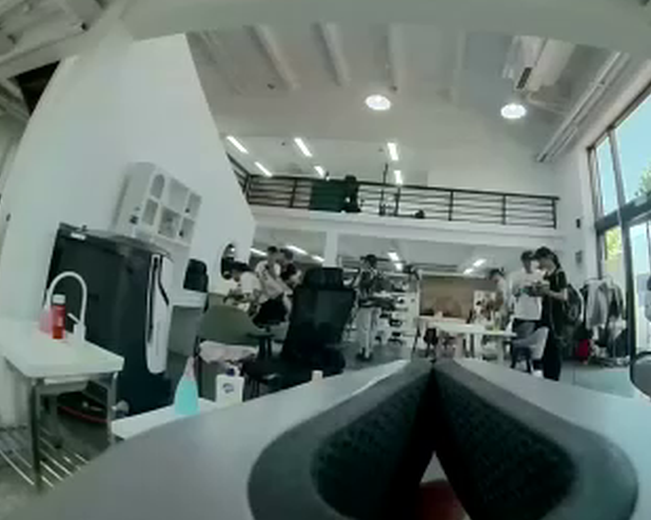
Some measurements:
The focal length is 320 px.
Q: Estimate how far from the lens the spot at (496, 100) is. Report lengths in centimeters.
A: 563.9
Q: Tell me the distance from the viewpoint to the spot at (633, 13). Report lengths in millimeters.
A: 789
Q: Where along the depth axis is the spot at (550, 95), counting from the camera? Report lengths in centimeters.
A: 462.1
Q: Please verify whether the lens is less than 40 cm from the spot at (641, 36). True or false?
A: false
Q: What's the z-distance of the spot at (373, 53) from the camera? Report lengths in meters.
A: 5.757
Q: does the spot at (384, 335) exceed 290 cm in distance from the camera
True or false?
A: true
